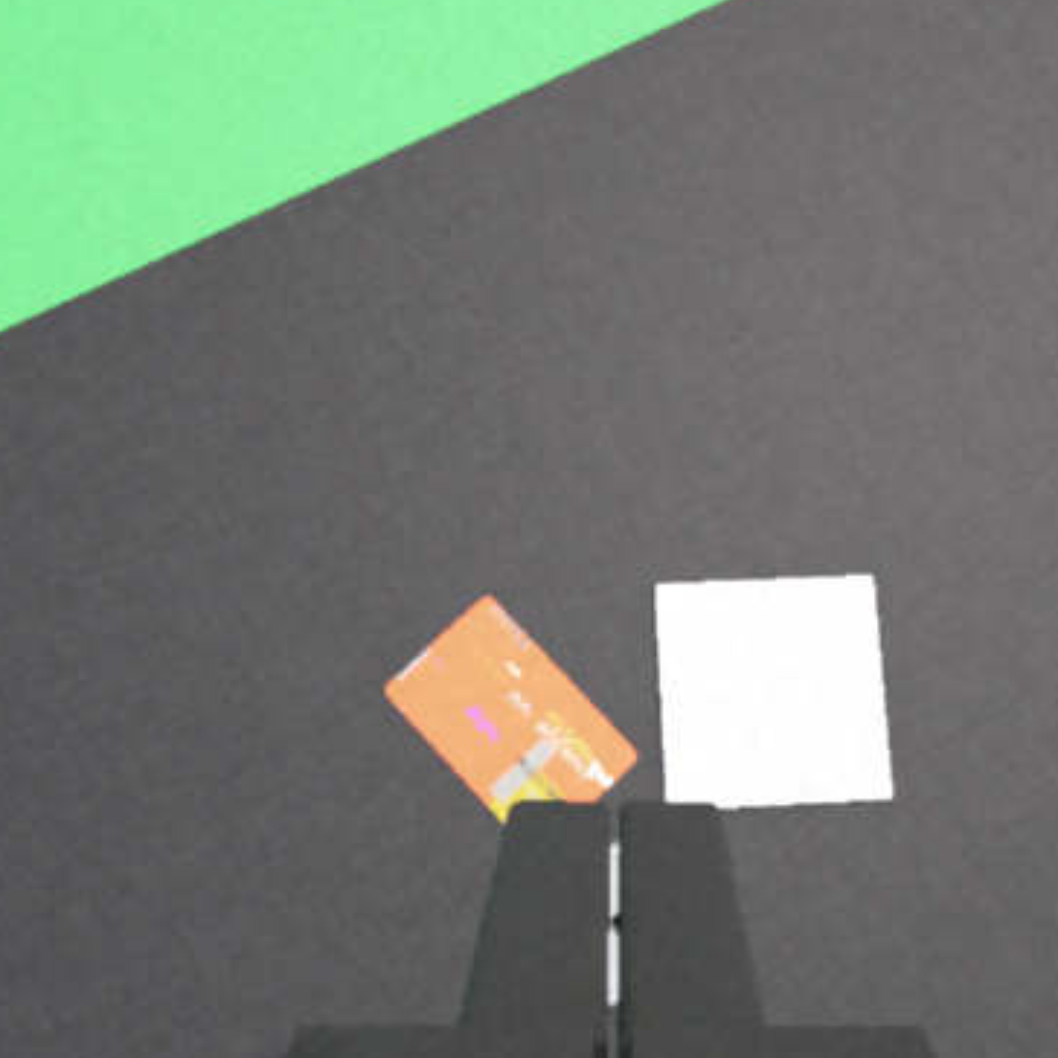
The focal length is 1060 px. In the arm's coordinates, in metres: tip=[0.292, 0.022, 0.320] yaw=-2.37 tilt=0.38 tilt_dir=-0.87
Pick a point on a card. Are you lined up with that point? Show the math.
Card: pixel (507, 716)
Going straight down, the gripper lands at: (595, 789)
Offset right in the picture ≈ -0.034 m
Offset up in the picture ≈ 0.028 m
Picture right, in the arm's axes = (cos(yaw), sin(yaw)) = (cos(-2.37), sin(-2.37)) = (-0.717, -0.697)
Picture up, in the arm's axes = (-sin(yaw), cos(yaw)) = (0.697, -0.717)
Move = offset right * picture right + offset up * picture up = -0.034 * (-0.717, -0.697) + 0.028 * (0.697, -0.717) = (0.044, 0.004) m
Goal = tip + move = (0.292, 0.022) + (0.044, 0.004) = (0.336, 0.026) m
Distance to move = sqrt(0.044^2 + 0.004^2) = 0.044 m
Lined up (within 0.02 m)? 0.044 >= 0.02, so no
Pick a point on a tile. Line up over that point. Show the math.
Tile: pixel (771, 693)
Going straight down, the gripper lands at: (595, 789)
Offset right in the picture ≈ 0.067 m
Offset up in the picture ≈ 0.036 m
Picture right, in the arm's axes = (cos(yaw), sin(yaw)) = (cos(-2.37), sin(-2.37)) = (-0.717, -0.697)
Picture up, in the arm's axes = (-sin(yaw), cos(yaw)) = (0.697, -0.717)
Move = offset right * picture right + offset up * picture up = 0.067 * (-0.717, -0.697) + 0.036 * (0.697, -0.717) = (-0.023, -0.073) m
Goal = tip + move = (0.292, 0.022) + (-0.023, -0.073) = (0.269, -0.051) m
Distance to move = sqrt((-0.023)^2 + (-0.073)^2) = 0.077 m
Lined up to begin with (within 0.02 m)? 0.077 >= 0.02, so no
